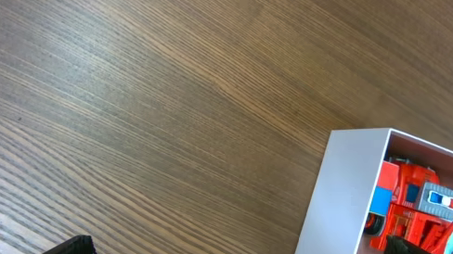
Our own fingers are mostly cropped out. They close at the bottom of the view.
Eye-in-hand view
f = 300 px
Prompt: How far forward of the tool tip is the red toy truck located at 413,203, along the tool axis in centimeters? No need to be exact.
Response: 16

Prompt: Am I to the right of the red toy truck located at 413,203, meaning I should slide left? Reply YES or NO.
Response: NO

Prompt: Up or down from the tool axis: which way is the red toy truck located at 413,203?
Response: down

